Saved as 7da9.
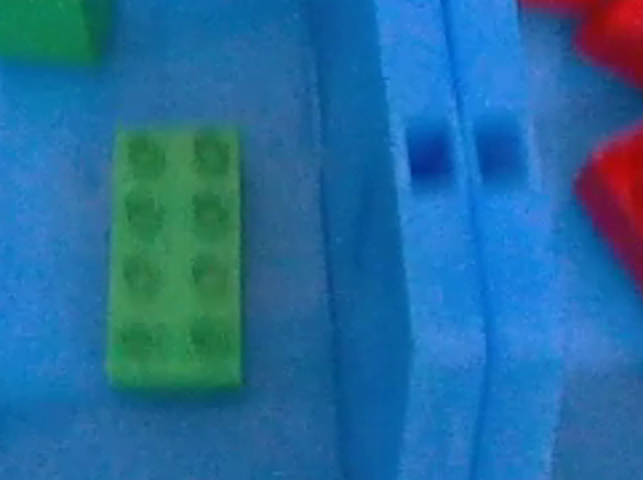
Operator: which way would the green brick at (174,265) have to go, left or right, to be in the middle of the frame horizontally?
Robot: Right
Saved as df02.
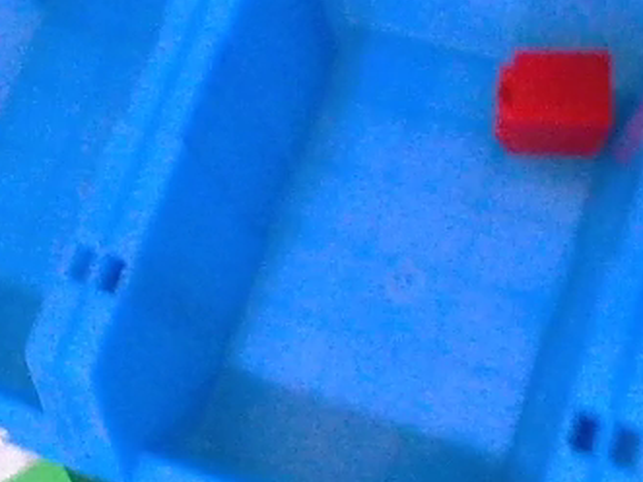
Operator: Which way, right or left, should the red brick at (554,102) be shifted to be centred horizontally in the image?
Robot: Left
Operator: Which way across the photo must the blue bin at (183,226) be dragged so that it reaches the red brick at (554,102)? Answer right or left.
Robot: Right
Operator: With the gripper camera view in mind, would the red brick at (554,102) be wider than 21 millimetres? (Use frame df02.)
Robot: Yes
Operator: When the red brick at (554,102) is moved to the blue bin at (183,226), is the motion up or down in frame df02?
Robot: Down
